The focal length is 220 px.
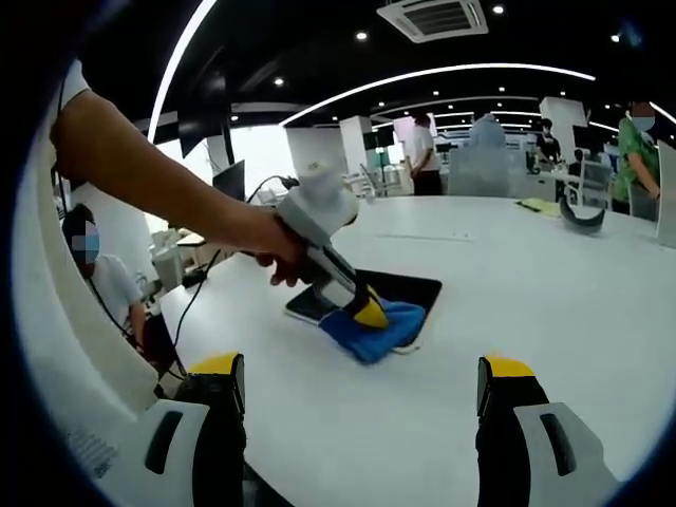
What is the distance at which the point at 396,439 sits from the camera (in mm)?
140

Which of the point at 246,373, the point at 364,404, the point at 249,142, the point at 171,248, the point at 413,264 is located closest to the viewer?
the point at 364,404

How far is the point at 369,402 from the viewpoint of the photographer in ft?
0.604

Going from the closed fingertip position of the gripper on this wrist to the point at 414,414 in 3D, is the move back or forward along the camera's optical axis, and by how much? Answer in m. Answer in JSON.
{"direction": "forward", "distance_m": 0.033}

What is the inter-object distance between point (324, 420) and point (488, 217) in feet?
2.408

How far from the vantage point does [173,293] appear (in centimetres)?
54.4

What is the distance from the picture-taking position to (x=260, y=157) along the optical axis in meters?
4.404

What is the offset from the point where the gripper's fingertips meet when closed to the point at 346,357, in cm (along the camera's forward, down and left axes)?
(12.0, 6.4, 1.4)

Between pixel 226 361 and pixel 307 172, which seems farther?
pixel 307 172

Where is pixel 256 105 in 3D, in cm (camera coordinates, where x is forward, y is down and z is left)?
(337.4, -304.8, 185.4)

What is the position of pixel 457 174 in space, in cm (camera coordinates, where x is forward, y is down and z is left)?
(104.7, -45.3, -58.9)

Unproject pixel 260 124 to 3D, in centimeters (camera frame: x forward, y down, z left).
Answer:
(415.7, -308.9, 204.8)

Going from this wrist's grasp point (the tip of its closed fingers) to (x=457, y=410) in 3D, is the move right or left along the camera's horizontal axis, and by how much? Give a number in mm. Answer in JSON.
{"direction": "right", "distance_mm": 88}

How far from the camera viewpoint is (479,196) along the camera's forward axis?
0.928 metres

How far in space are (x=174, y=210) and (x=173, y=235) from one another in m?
2.366

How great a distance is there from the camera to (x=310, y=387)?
213 millimetres

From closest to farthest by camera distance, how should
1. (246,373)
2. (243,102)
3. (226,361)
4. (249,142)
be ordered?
(226,361) < (246,373) < (243,102) < (249,142)

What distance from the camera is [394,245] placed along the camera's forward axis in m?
0.548

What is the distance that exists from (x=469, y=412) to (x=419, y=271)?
28.2 cm

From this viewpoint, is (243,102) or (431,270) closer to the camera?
(431,270)

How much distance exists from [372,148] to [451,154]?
3286 mm

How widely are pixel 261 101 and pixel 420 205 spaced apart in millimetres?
4216

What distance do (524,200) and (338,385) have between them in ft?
3.229

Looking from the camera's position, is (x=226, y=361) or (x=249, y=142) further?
(x=249, y=142)

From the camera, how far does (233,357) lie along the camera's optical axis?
0.301 feet

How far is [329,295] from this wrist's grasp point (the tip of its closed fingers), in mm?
104

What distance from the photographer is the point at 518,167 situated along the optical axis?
819mm
